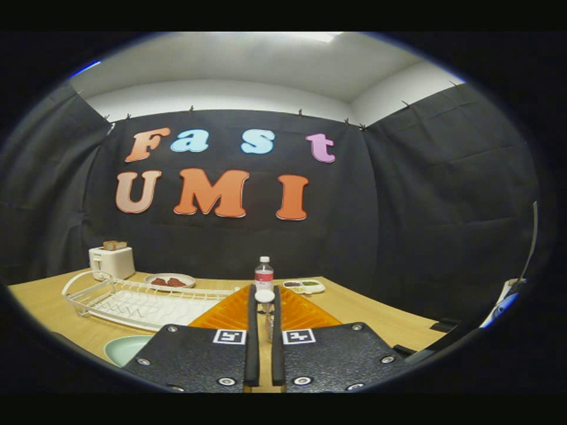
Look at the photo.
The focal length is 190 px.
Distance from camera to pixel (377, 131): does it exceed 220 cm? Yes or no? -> no
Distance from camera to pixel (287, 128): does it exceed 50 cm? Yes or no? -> yes
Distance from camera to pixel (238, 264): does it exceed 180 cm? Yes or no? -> no
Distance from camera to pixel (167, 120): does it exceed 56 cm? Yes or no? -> yes
